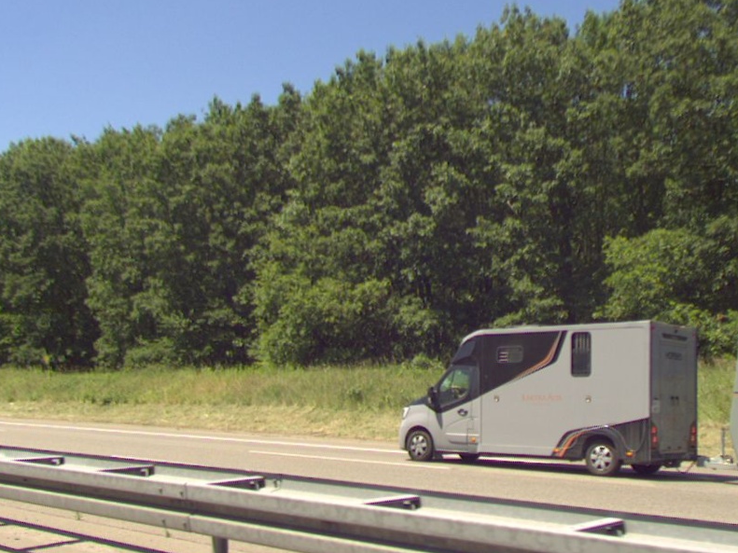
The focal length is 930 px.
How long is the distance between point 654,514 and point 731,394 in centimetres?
492

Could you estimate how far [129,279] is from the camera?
62.7 meters

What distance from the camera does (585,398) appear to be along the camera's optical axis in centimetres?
1711

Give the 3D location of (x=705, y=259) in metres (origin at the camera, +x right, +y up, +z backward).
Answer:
(14.07, 0.67, -38.95)

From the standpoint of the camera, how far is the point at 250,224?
57800 millimetres

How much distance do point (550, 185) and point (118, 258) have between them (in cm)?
3398

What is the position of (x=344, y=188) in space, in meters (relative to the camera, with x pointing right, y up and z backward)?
(-1.32, 4.65, -51.74)

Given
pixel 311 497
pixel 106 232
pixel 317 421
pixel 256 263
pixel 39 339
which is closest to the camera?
pixel 311 497

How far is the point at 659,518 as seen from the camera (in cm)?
1059

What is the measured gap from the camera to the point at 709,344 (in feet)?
51.4

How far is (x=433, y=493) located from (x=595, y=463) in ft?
15.9

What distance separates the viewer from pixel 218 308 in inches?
2289

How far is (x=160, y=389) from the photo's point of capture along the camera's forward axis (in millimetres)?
43123

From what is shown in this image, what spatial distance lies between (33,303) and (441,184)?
42.3 m

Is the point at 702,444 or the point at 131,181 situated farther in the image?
the point at 131,181

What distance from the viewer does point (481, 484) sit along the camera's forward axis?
49.0 feet

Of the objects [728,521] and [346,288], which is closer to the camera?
[728,521]

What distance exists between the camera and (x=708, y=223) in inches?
1592

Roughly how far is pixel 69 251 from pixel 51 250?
4.36ft

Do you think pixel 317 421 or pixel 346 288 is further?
pixel 346 288

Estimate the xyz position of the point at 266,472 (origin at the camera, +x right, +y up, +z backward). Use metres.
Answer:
(-1.84, -3.43, -16.52)

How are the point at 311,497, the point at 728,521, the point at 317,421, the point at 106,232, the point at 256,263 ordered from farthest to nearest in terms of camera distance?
the point at 106,232, the point at 256,263, the point at 317,421, the point at 311,497, the point at 728,521

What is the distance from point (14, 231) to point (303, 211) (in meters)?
32.8
